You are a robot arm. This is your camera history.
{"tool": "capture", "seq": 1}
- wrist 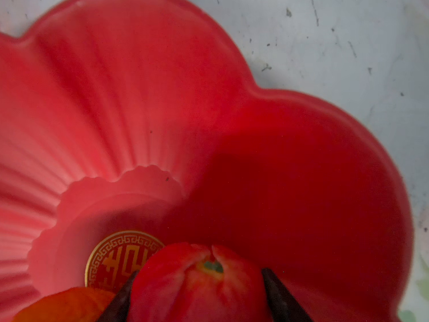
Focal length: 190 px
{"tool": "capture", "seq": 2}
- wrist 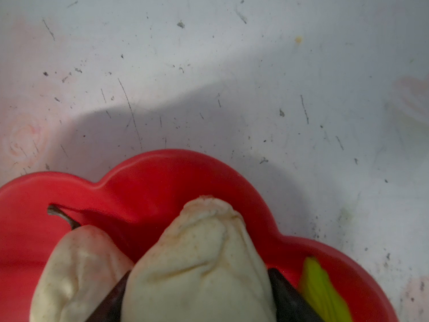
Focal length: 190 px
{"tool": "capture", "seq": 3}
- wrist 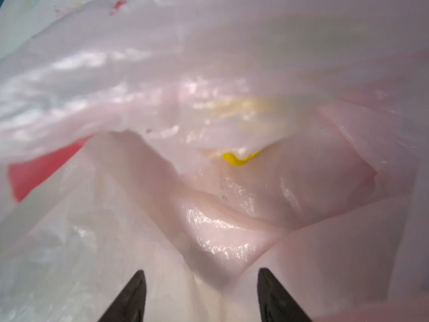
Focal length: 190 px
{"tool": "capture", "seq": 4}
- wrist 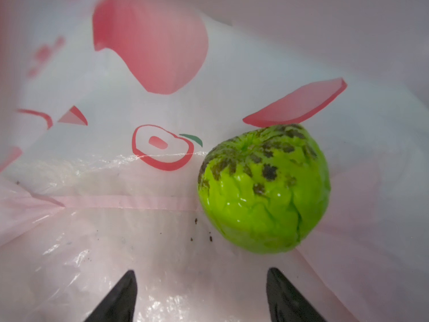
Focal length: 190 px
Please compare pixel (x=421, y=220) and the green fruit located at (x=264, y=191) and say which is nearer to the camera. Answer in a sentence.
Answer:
The green fruit located at (x=264, y=191) is closer to the camera.
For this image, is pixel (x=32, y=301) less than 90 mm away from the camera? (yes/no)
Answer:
no
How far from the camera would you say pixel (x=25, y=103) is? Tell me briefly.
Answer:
Maybe 187 mm.
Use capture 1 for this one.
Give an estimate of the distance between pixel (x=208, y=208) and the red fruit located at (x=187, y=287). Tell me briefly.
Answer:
Approximately 53 mm.
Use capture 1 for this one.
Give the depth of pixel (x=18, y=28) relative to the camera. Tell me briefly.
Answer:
114 mm from the camera.
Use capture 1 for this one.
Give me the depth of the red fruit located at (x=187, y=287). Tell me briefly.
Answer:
About 65 mm from the camera.
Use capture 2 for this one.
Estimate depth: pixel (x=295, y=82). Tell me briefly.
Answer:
Around 138 mm.
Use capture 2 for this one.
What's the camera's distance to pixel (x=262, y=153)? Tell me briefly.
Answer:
Close to 138 mm.
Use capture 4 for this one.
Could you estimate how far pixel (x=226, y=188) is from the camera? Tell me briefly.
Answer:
Around 109 mm.
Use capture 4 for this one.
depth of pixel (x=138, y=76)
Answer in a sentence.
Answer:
It's about 200 mm away.
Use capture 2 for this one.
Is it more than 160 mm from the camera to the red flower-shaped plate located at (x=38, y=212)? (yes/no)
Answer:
no
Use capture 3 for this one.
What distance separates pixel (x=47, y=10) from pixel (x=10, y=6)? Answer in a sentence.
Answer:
I get 102 mm.
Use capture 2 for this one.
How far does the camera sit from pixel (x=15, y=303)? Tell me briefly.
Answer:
Looks like 107 mm.
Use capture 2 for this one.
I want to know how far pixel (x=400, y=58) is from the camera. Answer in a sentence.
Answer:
The camera is 139 mm from pixel (x=400, y=58).
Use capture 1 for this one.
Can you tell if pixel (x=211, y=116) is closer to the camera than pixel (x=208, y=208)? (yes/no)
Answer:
yes
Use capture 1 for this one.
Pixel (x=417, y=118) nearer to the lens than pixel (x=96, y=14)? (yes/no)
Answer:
no
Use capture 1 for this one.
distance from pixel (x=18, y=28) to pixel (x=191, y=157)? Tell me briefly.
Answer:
Around 138 mm.
